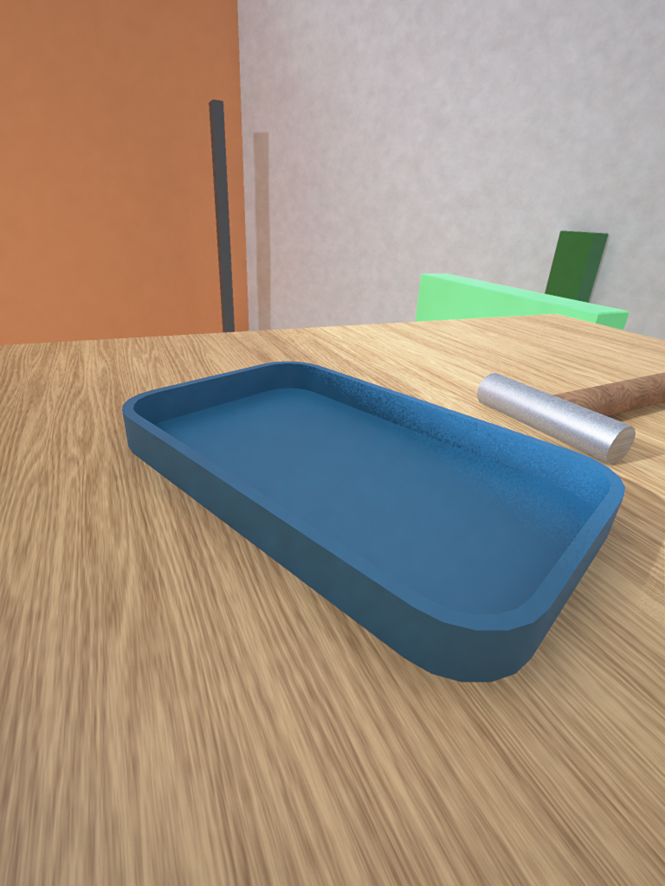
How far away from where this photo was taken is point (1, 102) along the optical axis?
6.493ft

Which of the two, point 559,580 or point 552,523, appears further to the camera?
point 552,523

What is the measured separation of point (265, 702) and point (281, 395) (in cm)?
25.1

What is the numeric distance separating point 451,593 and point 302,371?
23.5 centimetres

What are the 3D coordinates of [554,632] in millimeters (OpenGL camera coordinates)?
(82, -70, -167)

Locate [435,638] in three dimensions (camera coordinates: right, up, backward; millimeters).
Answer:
(33, -62, -142)

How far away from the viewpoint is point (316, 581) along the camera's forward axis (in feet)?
0.58

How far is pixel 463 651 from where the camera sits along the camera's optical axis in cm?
14.1

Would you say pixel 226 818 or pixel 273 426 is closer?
pixel 226 818

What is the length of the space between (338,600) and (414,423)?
0.17 meters

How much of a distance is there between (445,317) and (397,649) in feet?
5.88

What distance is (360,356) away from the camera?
18.98 inches

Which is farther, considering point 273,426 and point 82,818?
point 273,426

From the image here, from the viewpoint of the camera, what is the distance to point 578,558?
0.17m

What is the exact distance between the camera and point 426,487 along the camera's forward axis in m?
0.25

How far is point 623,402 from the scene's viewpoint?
1.141ft

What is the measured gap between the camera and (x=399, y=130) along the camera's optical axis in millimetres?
2763
